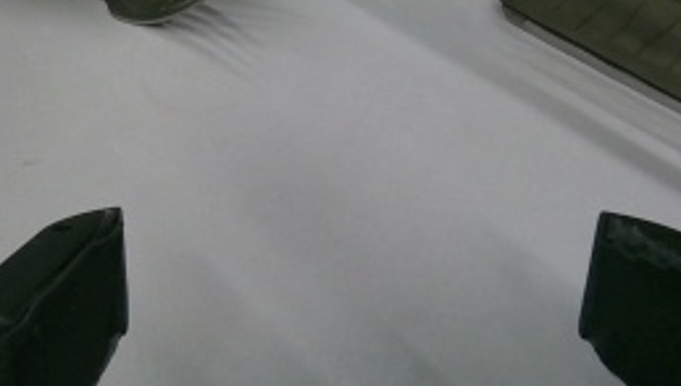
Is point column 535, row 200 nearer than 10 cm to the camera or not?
No
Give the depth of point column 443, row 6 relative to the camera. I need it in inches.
8.2
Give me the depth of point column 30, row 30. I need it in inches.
7.5
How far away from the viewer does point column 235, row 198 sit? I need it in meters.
0.152
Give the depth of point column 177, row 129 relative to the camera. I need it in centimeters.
16.5
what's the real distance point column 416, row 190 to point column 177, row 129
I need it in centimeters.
7.1
